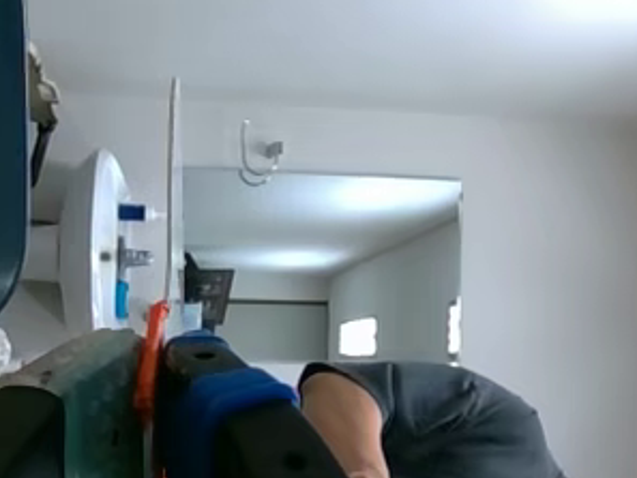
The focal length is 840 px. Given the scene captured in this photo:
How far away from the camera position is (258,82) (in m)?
2.748

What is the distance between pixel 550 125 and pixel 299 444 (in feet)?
9.957

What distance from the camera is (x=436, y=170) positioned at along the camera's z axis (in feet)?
9.654

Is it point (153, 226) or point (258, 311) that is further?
point (258, 311)

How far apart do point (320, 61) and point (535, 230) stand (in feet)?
3.134

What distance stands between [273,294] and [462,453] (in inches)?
88.35

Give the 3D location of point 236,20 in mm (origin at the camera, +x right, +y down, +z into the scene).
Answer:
(-226, -587, 2345)

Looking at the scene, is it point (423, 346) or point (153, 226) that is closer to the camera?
point (153, 226)

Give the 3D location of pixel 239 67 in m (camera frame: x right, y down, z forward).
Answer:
(-0.248, -0.520, 2.641)

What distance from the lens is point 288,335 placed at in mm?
3310

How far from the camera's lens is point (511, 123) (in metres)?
2.985

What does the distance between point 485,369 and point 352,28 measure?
121.6 centimetres

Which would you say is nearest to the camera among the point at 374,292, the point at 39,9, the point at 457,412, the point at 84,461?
the point at 84,461

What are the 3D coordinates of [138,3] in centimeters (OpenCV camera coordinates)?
(-47.7, -61.7, 225.6)

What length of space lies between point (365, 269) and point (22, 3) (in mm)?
2915

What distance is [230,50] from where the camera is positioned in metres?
2.525

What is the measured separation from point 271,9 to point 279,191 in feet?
2.609

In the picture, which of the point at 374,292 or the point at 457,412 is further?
the point at 374,292

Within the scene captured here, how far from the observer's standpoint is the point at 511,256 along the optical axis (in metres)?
2.930

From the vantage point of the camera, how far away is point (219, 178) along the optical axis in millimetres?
2891

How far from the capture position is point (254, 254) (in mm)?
3372

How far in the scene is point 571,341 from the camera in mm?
2907

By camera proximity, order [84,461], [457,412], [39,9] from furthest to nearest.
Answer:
[39,9] → [457,412] → [84,461]
